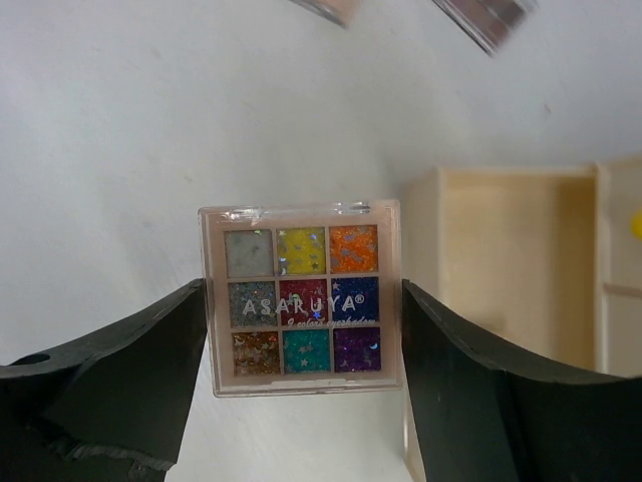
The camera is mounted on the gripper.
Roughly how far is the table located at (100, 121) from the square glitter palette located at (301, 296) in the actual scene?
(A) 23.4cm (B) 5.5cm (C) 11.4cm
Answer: (A)
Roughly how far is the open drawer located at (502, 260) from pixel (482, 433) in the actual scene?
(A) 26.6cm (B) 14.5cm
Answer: (A)
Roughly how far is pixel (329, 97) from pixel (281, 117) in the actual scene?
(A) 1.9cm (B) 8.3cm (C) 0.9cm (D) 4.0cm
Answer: (D)
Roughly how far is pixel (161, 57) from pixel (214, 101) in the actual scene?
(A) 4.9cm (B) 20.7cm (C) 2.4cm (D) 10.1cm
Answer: (A)
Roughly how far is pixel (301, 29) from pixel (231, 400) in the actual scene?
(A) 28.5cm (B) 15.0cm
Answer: (A)
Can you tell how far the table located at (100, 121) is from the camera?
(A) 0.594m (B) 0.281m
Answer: (B)
